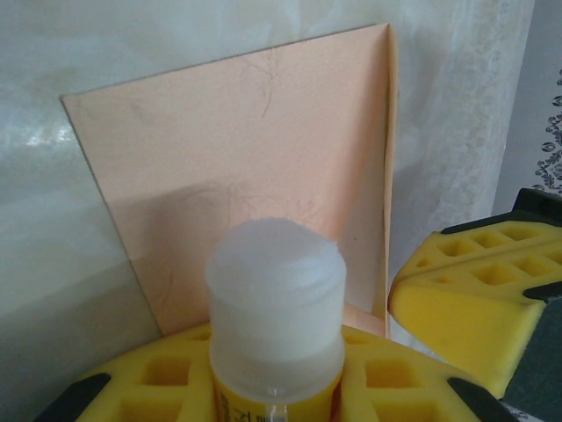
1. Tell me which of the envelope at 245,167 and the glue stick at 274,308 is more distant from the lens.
The envelope.
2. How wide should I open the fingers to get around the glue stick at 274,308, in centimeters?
2.2 centimeters.
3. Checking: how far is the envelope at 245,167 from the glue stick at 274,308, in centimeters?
4.7 centimeters.
